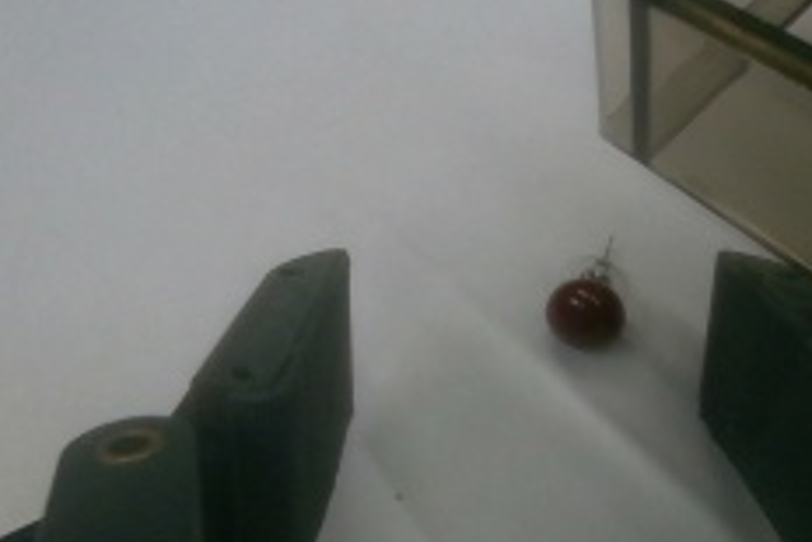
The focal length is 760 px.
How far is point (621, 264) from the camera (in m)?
0.123
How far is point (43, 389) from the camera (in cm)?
12.5
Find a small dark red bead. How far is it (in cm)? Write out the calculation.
Location: (586, 309)
Endpoints: (547, 312), (624, 312)
Apparent size = 624 − 547 = 77 px
Actual size ≈ 1.1 cm
Distance from the camera = focal length × actual size / apparent size = 760 × 1.1 / 77 = 10.9 cm
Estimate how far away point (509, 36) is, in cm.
15.5
